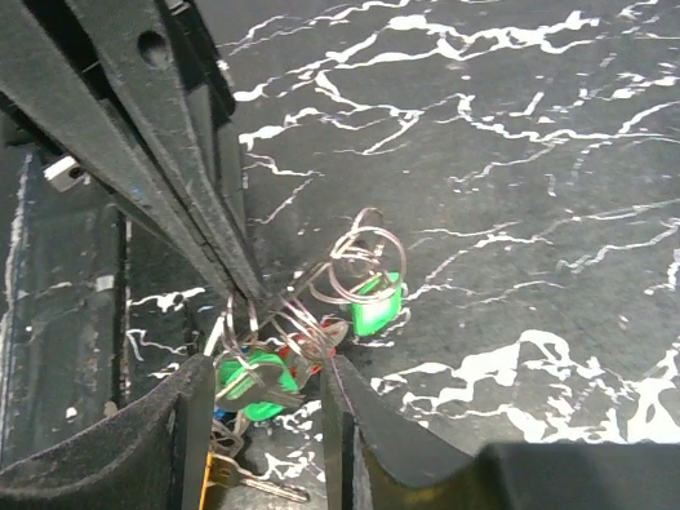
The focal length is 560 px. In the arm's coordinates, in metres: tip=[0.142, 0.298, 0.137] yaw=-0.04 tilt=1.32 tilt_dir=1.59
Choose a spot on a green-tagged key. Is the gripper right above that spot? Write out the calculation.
Green-tagged key: at (378, 313)
Where the gripper would land: (332, 448)
Offset right in the image ~ 0.027 m
Offset up in the image ~ 0.055 m
Image right, in the arm's axes = (cos(yaw), sin(yaw)) = (cos(-0.04), sin(-0.04)) = (0.999, -0.040)
Image up, in the arm's axes = (-sin(yaw), cos(yaw)) = (0.040, 0.999)
Move = offset right * image right + offset up * image up = 0.027 * (0.999, -0.040) + 0.055 * (0.040, 0.999) = (0.029, 0.054) m
Target = tip + move = (0.142, 0.298) + (0.029, 0.054) = (0.171, 0.352) m
Length of the move = sqrt(0.029**2 + 0.054**2) = 0.061 m
Lined up (within 0.02 m)? 0.061 >= 0.02, so no
